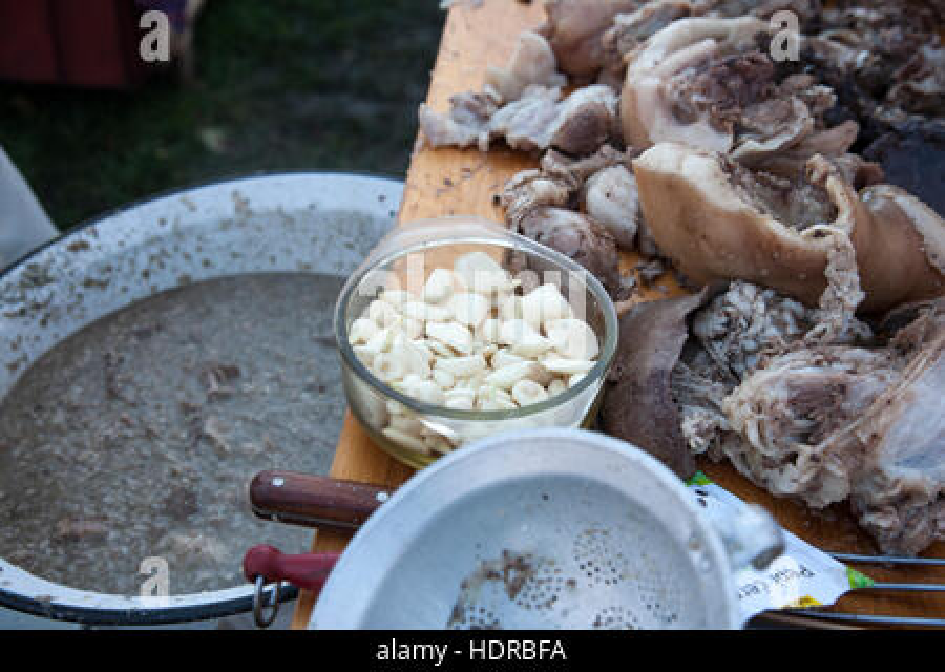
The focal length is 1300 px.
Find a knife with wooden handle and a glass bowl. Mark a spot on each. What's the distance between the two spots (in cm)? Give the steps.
Knife with wooden handle: pixel (313, 500), depth ~ 64.9 cm
Glass bowl: pixel (412, 278), depth ~ 74.1 cm
Difference in the image plane ~ 12.3 cm
Depth difference = 74.1 - 64.9 = 9.2 cm
Total distance = sqrt(difference in the image plane**2 + depth difference**2) = sqrt(12.3**2 + 9.2**2) = 15.4 cm
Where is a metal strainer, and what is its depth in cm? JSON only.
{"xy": [544, 547], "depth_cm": 60.2}
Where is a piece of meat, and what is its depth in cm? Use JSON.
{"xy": [649, 381], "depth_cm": 69.4}
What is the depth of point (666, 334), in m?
0.714
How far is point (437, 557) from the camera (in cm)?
58.9
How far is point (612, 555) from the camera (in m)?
0.590
